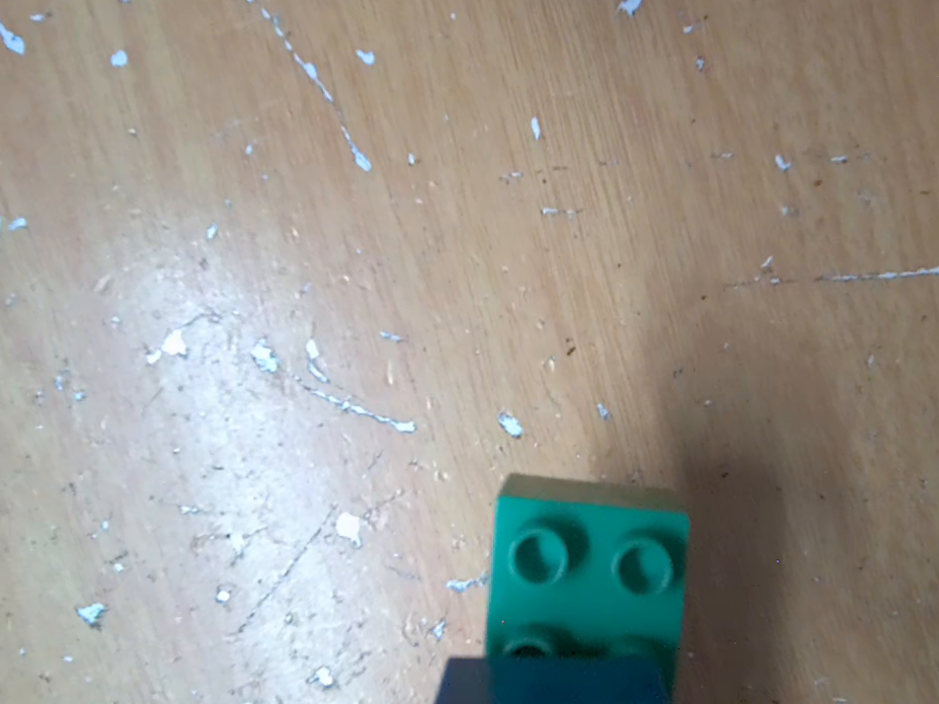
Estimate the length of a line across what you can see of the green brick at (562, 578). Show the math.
Actual size ≈ 3.0 cm
Edge pixels: (492, 569), (684, 594)
Apparent size = √((684 - 492)² + (594 - 569)²) = 194 px
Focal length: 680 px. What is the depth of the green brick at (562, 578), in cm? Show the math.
Depth = focal length · actual size / apparent size = 680 · 3.0 / 194 = 10.5 cm
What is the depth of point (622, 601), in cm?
10.7
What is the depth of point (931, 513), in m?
0.18
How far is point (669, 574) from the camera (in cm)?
10.5
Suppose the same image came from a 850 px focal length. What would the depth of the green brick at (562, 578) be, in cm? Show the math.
Depth = focal length · actual size / apparent size = 850 · 3.0 / 194 = 13.1 cm
